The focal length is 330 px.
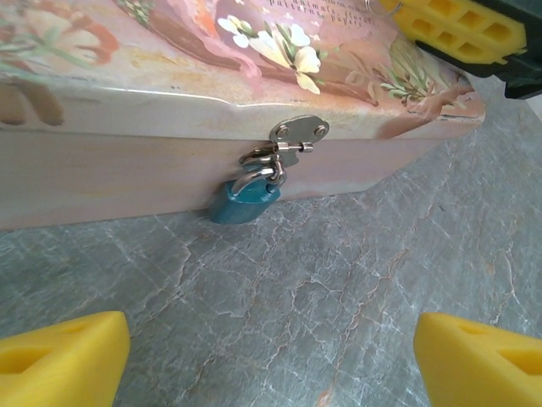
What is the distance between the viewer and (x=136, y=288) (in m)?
0.137

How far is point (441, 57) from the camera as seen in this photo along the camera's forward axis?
0.158m

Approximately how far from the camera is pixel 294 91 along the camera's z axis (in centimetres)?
10.2

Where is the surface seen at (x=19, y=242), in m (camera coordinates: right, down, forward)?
(-0.093, 0.014, 0.125)

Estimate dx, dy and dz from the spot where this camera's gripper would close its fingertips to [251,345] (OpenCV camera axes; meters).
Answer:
(-0.008, 0.029, 0.057)

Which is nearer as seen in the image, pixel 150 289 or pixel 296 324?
pixel 150 289

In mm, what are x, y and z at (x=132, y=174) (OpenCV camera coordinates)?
(-44, -10, 108)

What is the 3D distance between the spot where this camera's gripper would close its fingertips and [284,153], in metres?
0.056

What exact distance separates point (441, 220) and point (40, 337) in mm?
265

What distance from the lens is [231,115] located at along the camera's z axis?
0.090m

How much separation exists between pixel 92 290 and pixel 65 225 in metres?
0.029

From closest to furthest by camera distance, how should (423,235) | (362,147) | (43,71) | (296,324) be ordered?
(43,71), (362,147), (296,324), (423,235)

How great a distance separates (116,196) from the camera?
0.121 metres

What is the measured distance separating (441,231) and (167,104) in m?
0.239

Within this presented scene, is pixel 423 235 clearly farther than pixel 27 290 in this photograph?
Yes

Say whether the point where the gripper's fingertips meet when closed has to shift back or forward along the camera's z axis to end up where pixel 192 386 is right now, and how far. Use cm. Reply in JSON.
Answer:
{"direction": "forward", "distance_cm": 3.9}

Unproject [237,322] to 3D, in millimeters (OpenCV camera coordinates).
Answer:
(-13, 54, 151)

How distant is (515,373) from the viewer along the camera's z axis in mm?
61

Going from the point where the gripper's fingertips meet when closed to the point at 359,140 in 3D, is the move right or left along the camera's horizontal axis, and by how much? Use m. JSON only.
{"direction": "right", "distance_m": 0.036}

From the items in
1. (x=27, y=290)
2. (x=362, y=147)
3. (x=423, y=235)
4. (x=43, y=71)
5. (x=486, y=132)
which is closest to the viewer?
(x=43, y=71)

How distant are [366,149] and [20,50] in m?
0.125

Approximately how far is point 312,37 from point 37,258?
5.15 inches

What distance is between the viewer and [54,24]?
7.2cm

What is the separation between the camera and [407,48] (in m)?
0.152

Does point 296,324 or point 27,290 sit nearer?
point 27,290

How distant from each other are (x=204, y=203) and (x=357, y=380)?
0.118 metres

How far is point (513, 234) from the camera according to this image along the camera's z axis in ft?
1.000
